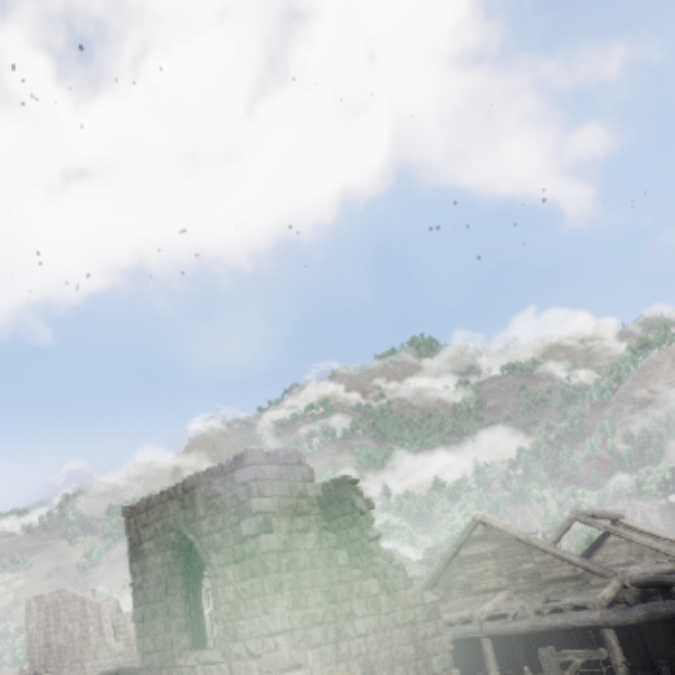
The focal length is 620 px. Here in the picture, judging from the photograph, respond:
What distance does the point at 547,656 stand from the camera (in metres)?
14.8

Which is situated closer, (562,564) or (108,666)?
(562,564)

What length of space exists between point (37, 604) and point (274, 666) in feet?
139

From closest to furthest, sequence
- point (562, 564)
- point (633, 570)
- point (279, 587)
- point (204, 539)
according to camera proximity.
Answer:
point (279, 587)
point (204, 539)
point (562, 564)
point (633, 570)

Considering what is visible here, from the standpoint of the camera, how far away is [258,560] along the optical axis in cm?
1310

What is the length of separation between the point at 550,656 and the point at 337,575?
17.7 ft

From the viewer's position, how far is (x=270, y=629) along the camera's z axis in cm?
1251

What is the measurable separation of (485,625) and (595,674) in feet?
12.4

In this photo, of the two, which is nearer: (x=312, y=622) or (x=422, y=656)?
(x=312, y=622)

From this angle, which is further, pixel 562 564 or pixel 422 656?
pixel 562 564

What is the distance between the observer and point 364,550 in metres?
18.1

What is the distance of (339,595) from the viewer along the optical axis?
14065 millimetres

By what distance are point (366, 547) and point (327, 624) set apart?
15.7ft

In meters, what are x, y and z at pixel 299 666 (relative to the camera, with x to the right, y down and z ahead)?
(-0.86, 7.06, 12.21)

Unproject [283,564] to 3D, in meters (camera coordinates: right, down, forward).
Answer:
(-1.27, 5.25, 13.22)

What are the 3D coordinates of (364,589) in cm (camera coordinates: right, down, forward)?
(57, 639, 1473)

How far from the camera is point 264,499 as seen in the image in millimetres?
13599

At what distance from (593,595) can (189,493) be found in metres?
14.7

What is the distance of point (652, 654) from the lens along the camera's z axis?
20.7 m

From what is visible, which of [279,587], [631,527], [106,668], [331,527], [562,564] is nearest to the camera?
[279,587]

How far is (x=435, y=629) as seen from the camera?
16082 mm

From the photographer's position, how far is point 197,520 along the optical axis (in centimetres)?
1478

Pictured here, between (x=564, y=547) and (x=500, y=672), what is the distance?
60.6 metres
